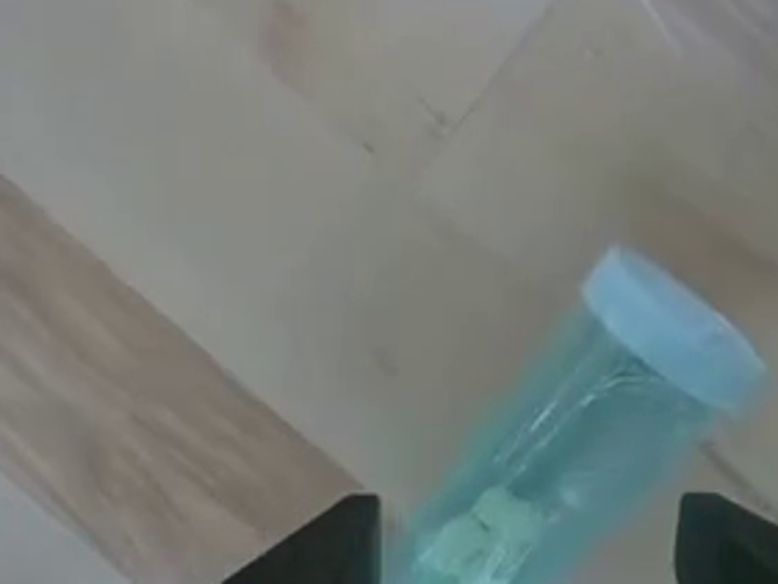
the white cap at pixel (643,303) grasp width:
1.3 cm
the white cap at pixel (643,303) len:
3.1 cm
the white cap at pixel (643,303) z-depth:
13.0 cm
